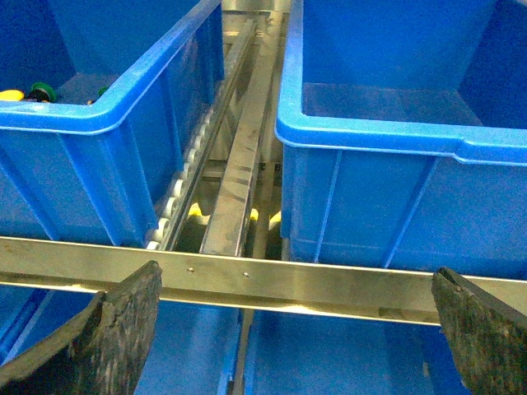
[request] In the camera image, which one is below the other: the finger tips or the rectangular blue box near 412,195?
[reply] the finger tips
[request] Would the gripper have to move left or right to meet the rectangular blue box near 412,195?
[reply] right
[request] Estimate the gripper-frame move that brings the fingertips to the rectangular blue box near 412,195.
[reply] right: 10.0 cm; down: 4.5 cm; forward: 13.1 cm
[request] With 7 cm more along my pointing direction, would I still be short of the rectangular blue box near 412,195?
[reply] yep
